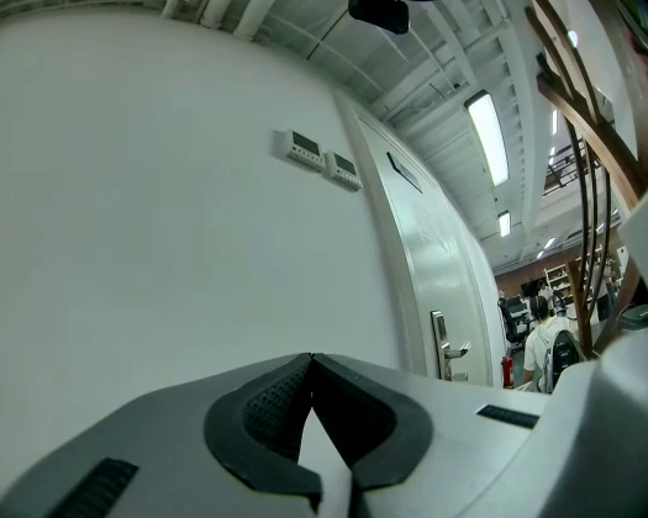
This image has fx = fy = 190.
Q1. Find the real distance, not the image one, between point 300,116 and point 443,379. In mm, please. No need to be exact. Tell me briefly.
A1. It comes to 818 millimeters.

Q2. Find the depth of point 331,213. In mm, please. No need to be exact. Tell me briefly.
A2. I'd say 344 millimeters.

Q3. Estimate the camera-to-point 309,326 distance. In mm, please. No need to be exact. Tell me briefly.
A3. Depth: 228 millimeters.

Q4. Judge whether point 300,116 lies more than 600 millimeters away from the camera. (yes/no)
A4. no

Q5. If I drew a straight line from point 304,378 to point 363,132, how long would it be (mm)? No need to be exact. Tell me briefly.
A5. approx 734 millimeters

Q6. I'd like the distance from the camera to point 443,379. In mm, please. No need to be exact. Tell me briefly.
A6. Approximately 423 millimeters.

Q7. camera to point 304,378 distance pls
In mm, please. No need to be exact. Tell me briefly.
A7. Close to 90 millimeters.

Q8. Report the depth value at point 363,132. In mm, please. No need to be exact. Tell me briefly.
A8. 590 millimeters from the camera.

